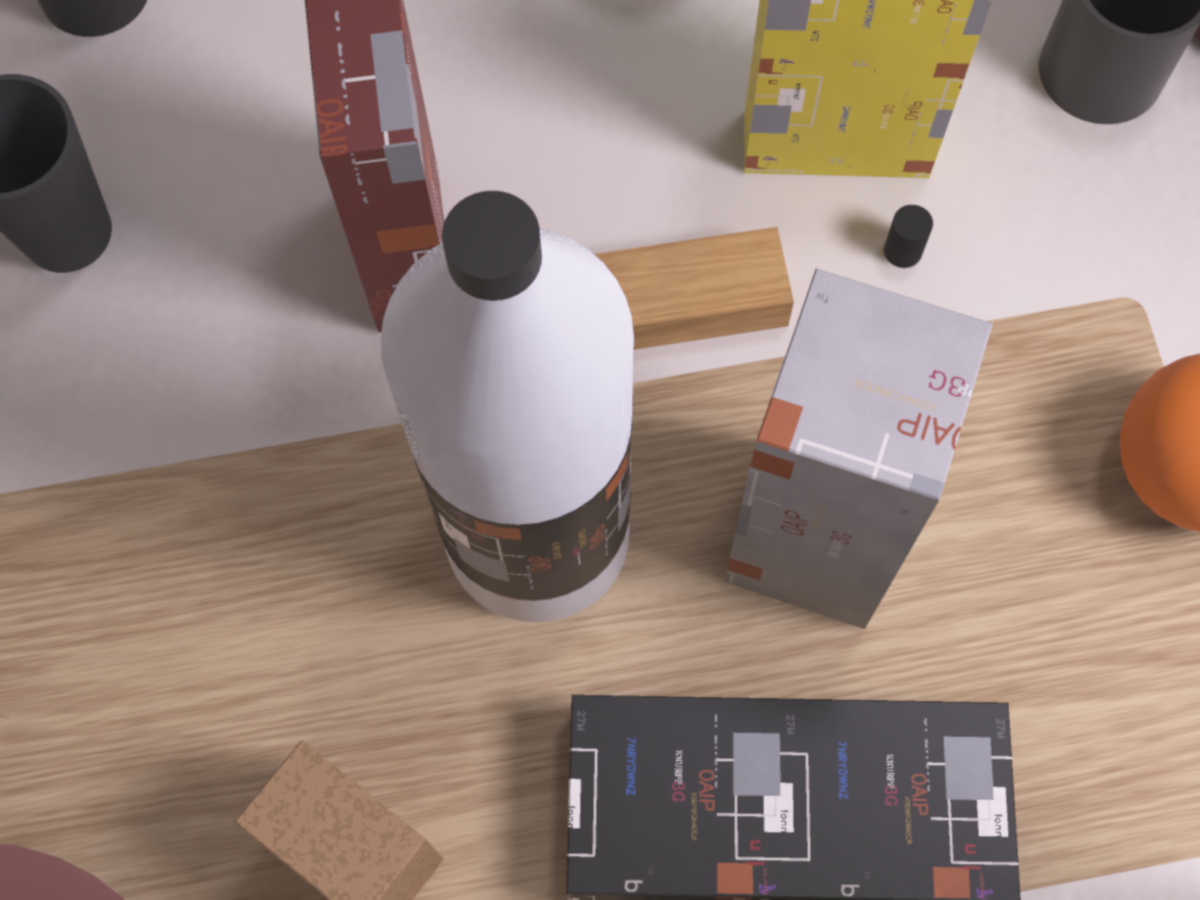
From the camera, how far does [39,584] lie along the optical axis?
0.80m

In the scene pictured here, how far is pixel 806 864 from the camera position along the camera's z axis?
716 millimetres

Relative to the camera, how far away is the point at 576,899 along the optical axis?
739 mm

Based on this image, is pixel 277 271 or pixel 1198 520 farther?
pixel 277 271

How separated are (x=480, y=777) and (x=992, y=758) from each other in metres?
0.23

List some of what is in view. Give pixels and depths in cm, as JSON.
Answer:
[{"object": "cup", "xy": [61, 200], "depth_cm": 78.7}, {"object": "bottle", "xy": [517, 406], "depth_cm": 55.7}]

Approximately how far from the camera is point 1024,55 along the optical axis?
2.926 feet

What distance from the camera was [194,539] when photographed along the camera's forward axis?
80.6 cm

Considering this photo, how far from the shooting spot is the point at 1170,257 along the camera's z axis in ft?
2.79

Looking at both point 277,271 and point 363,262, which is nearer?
point 363,262

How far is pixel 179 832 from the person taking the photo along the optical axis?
2.491 feet

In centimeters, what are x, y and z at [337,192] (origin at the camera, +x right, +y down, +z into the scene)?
(-11.0, -10.8, 70.5)

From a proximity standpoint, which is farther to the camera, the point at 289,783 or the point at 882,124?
the point at 882,124

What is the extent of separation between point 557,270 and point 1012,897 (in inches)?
13.85

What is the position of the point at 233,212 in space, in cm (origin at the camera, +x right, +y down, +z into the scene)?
(-18.8, -12.2, 86.5)

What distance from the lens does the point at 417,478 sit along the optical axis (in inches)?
32.09

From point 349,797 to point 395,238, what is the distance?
24.4 cm

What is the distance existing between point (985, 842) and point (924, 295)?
10.86 inches
